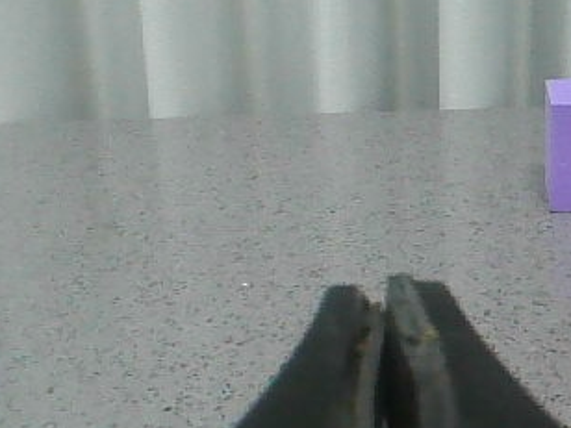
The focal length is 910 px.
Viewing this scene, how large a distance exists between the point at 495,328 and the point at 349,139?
29.6cm

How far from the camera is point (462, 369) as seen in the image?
3.67 inches

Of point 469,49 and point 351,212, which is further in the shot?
point 469,49

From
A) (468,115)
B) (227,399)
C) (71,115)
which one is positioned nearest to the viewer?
(227,399)

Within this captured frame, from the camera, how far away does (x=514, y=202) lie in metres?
0.494

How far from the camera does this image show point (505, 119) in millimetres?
663

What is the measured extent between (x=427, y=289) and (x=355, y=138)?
1.737ft

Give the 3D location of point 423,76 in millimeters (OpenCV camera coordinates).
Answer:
(110, -109, 714)

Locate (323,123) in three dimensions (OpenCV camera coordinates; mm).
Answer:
(29, -69, 688)

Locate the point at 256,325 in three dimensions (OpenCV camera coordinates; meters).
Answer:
(-0.011, 0.046, 0.384)

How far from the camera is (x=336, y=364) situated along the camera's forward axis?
0.097 m

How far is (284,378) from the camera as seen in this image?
96 mm

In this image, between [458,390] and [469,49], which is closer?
[458,390]

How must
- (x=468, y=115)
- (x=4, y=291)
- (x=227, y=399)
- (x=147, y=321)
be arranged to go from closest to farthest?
(x=227, y=399), (x=147, y=321), (x=4, y=291), (x=468, y=115)

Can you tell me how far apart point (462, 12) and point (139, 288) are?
36.3 centimetres

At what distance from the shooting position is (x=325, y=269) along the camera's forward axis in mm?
430

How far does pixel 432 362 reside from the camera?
9.5 centimetres

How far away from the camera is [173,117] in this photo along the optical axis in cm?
73.5

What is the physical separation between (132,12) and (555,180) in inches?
15.39

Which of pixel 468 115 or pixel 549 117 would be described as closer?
pixel 549 117

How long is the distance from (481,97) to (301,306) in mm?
362

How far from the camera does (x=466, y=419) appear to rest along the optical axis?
8.2cm

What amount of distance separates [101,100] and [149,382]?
0.453 metres
